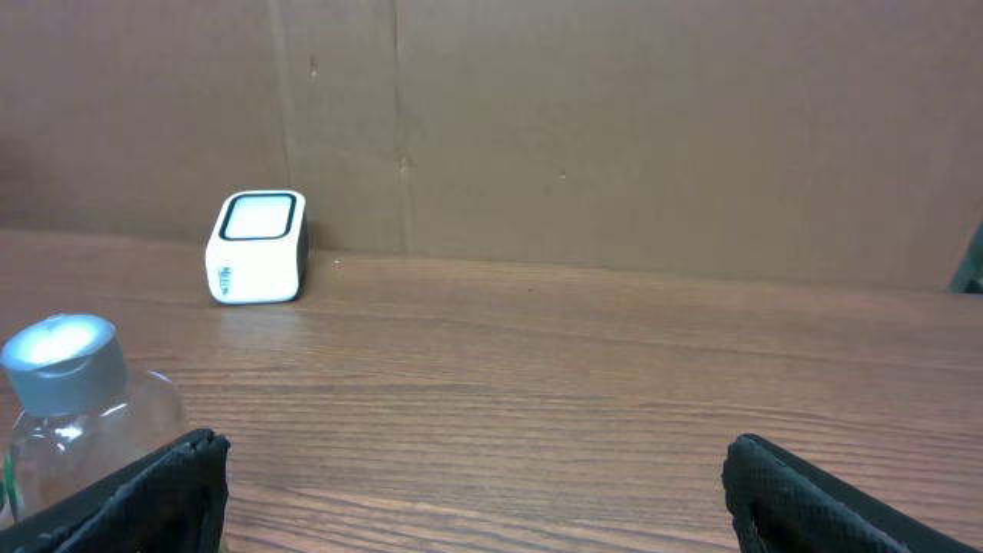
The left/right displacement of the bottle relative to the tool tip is 13.9 centimetres left.
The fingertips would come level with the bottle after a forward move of 6.9 centimetres.
